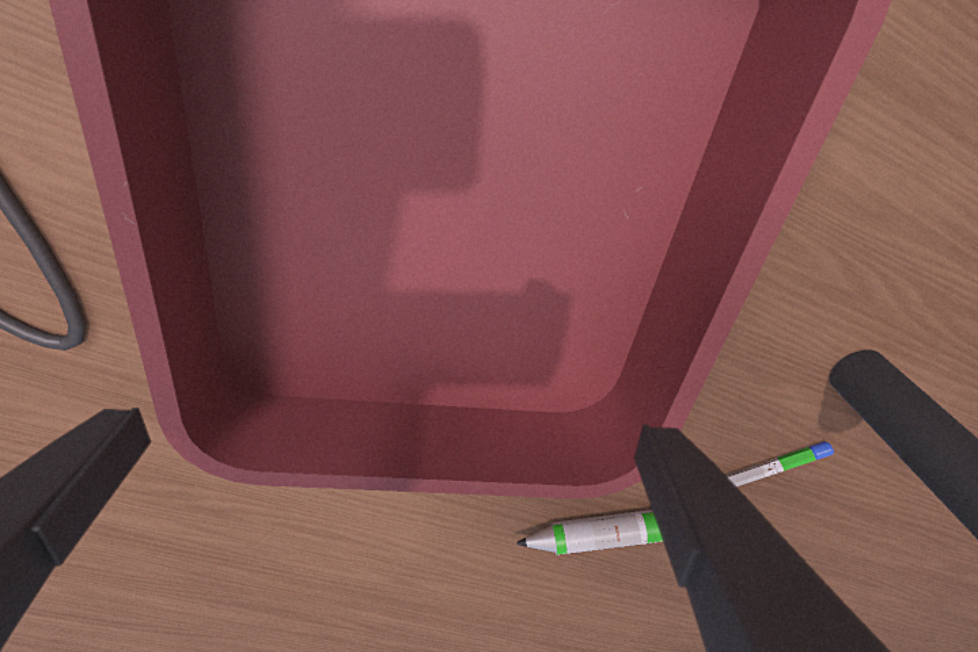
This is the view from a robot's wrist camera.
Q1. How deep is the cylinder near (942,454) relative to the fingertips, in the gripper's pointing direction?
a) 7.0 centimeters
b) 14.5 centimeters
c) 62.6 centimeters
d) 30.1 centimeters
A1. a

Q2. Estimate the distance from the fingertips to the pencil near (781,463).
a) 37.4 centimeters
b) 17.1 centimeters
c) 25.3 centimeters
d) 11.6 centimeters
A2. c

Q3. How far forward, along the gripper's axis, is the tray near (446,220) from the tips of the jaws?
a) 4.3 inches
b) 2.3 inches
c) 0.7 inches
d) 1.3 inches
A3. a

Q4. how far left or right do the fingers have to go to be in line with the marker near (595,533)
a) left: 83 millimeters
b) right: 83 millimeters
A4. b

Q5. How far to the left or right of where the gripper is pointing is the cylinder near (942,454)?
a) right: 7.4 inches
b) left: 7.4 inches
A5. a

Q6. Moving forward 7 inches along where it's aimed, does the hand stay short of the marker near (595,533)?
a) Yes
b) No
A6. b

